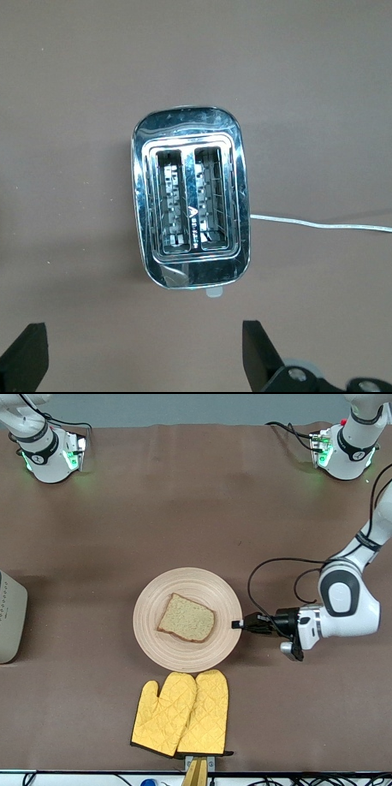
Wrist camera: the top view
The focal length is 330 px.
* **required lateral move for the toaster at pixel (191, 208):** Right.
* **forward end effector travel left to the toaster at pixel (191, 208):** 291 millimeters.
